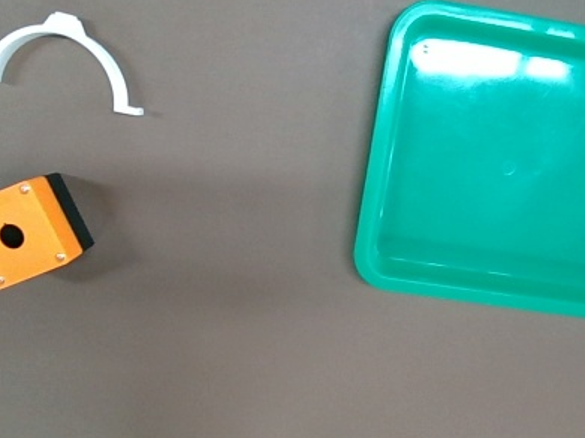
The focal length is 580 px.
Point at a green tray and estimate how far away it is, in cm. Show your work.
Pixel: (549, 157)
Endpoints: (527, 308), (575, 24)
Size in pixels = √((575 - 527)² + (308 - 24)²) = 288 px
Actual size ≈ 26.2 cm
Distance = focal length · actual size / size in pixels = 580 · 26.2 / 288 = 52.8 cm
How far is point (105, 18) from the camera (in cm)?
50.9
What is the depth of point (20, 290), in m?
0.570
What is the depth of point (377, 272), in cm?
54.9
